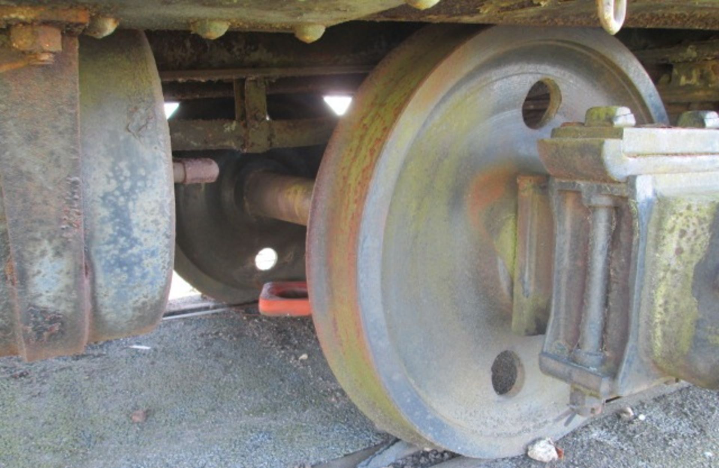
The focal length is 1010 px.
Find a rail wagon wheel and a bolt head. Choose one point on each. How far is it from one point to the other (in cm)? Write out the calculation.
Rail wagon wheel: pixel (451, 227), depth ≈ 189.9 cm
Bolt head: pixel (610, 117), depth ≈ 167.9 cm
Gap in the image plane ≈ 30.3 cm
Depth gap = 189.9 - 167.9 = 22.0 cm
Total distance = sqrt(gap in the image plane^2 + depth gap^2) = sqrt(30.3^2 + 22.0^2) = 37.4 cm
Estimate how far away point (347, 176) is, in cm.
180.2
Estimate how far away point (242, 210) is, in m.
2.557
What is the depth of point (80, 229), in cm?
139.5
